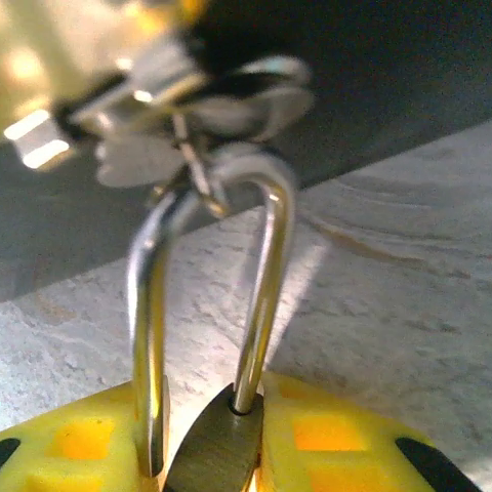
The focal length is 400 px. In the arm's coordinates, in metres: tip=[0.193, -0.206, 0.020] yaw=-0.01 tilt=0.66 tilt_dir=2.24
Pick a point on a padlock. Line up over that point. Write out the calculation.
Padlock: pixel (211, 466)
Spot straight below the gripper: (217, 387)
Gap right in the image ≈ 0.012 m
Gap up in the image ≈ -0.004 m
Image right, in the arm's axes = (cos(yaw), sin(yaw)) = (cos(-0.01), sin(-0.01)) = (1.000, -0.010)
Image up, in the arm's axes = (-sin(yaw), cos(yaw)) = (0.010, 1.000)
Move = gap right * image right + gap up * image up = 0.012 * (1.000, -0.010) + (-0.004) * (0.010, 1.000) = (0.012, -0.004) m
New position = tip + move = (0.193, -0.206) + (0.012, -0.004) = (0.205, -0.210) m
Distance to move = sqrt(0.012^2 + (-0.004)^2) = 0.013 m
Lined up to begin with (within 0.02 m)? 0.013 < 0.02, so yes
